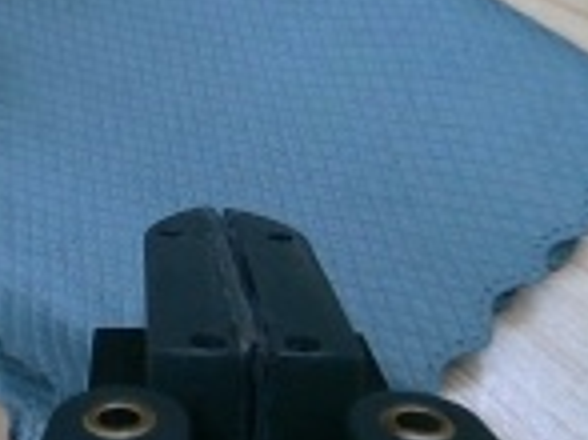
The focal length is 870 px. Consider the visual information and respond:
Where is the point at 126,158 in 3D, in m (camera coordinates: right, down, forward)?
(-0.032, -0.012, 0.164)

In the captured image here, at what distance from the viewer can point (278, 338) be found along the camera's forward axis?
0.246 feet

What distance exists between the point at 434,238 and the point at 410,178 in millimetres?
13

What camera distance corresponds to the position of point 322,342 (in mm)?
76

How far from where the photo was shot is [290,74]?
17.3 centimetres

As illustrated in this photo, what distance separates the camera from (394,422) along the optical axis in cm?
7.2

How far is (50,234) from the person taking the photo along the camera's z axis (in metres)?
0.153

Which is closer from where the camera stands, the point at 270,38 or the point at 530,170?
the point at 530,170

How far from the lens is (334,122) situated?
6.52 inches

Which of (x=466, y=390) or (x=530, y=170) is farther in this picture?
(x=530, y=170)

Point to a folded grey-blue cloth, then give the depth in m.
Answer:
[242, 78], 0.174 m

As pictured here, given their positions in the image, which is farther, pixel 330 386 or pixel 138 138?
pixel 138 138

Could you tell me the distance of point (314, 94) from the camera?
170mm

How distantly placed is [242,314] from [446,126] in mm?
92

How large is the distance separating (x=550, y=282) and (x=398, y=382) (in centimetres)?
3.2

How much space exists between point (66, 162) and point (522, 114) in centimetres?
8.4

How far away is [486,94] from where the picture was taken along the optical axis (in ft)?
0.551

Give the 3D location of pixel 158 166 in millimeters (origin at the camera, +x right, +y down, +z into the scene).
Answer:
(-26, -10, 163)
